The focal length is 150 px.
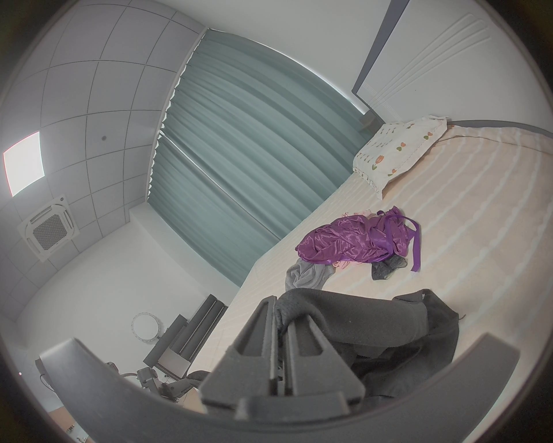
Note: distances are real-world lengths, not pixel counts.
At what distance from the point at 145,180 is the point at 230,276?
99.51 inches

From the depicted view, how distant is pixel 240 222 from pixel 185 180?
1104 millimetres

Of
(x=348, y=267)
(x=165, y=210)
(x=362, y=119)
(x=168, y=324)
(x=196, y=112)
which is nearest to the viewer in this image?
(x=348, y=267)

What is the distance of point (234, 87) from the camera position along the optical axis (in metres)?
1.27

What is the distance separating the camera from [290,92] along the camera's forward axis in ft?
3.89

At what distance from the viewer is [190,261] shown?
8.534 feet

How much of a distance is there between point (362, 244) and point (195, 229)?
268.6cm

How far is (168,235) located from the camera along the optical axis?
2.59 meters

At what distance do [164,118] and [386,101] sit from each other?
2.73 meters

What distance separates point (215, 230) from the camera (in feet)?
7.62

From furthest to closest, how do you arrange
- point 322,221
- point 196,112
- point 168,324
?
point 168,324
point 196,112
point 322,221

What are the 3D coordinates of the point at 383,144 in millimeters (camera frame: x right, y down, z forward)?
(575, -415, 636)

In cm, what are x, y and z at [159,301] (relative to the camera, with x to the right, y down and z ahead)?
(-208.3, 141.7, 204.8)

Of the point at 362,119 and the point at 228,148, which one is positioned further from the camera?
the point at 228,148

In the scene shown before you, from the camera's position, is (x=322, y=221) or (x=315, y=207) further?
(x=315, y=207)

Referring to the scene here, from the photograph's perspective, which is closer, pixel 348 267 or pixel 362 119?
pixel 348 267

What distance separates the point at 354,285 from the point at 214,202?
207.6 cm

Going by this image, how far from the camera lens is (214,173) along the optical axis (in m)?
1.83

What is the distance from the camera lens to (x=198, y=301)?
245.8 centimetres

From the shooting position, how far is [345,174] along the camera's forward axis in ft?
4.61

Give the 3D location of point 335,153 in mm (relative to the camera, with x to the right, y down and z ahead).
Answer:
(591, -678, 1343)

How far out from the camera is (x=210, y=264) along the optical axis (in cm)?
282.4

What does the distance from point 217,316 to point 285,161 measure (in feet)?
8.91
